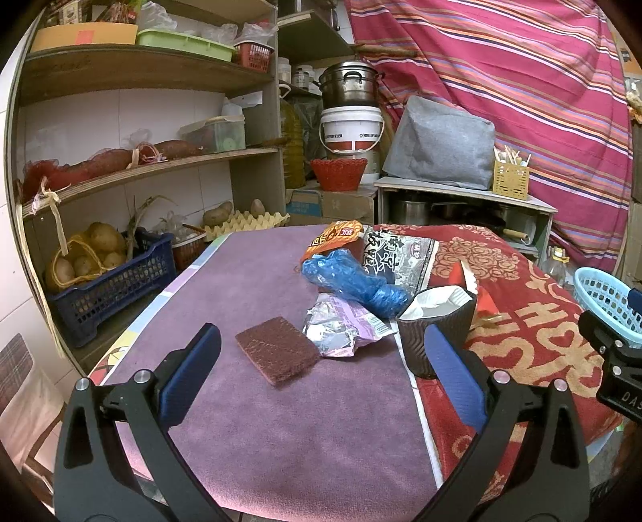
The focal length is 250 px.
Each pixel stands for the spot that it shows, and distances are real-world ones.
1. distance the spot at column 432, row 414 and the spot at column 358, row 186
Tell me briefly.
~90.5 cm
2. distance the spot at column 159, row 86 and the spot at column 273, row 328
Tell me briefly.
~83.0 cm
3. distance the spot at column 341, row 219 and the spot at column 231, row 458
Tell me briefly.
~81.7 cm
4. What's the range from the camera to the spot at column 341, row 219? Tell me briefly.
88.4 cm from the camera.
5. For this photo, is the spot at column 159, row 86 or the spot at column 358, row 186 closer to the camera? Tell me briefly.
Closer: the spot at column 159, row 86
6. How far back from the lens is the spot at column 231, row 458? Answer in a sentence.
I'd say 13.3 cm.
7. Compared to the spot at column 273, row 328, how much farther from the lens is the spot at column 155, row 176? Answer in a sentence.
The spot at column 155, row 176 is farther by 38.4 cm.
8. How far is the spot at column 432, row 414 from where the picture was taken? Tell me briefly.
16.1 cm or so.
